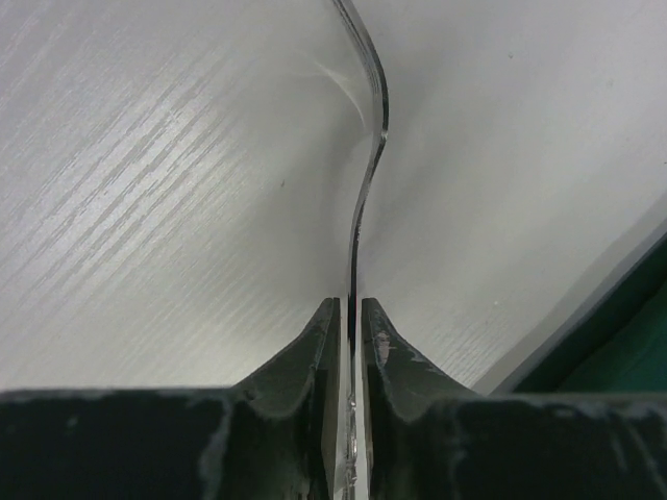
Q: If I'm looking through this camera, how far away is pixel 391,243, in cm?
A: Roughly 15.2 cm from the viewpoint.
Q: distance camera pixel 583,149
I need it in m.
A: It's 0.153 m away.
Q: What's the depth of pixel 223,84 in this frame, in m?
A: Somewhere near 0.133 m.
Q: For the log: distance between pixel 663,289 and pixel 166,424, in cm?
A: Estimated: 18.3 cm.
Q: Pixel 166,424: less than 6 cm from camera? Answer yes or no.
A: yes
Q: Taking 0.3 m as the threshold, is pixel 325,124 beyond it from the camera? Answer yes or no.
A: no
